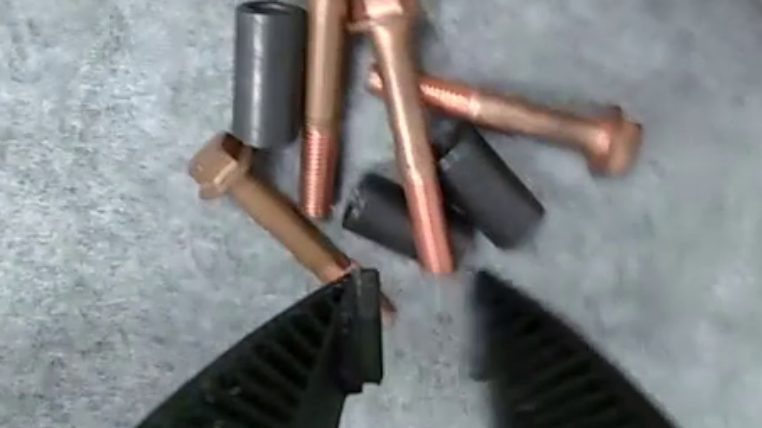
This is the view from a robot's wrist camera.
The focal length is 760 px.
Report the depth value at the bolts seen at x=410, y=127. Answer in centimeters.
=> approximately 19.4 cm
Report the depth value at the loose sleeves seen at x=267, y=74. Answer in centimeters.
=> approximately 18.7 cm
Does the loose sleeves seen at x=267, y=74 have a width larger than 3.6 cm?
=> no
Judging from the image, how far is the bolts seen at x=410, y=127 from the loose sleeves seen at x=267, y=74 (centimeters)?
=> approximately 3.8 cm
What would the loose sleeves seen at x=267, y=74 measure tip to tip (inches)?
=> approximately 1.5 in
